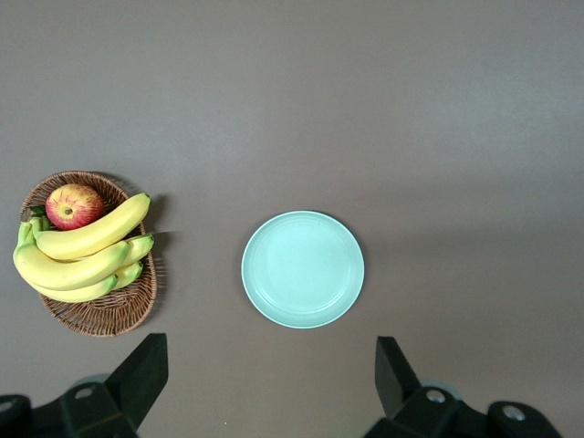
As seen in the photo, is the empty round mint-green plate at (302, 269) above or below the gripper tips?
above
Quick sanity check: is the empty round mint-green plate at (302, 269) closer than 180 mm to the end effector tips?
no
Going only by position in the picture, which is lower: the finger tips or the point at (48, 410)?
the point at (48, 410)
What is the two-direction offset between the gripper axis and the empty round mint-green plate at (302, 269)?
right: 22 mm; down: 54 mm
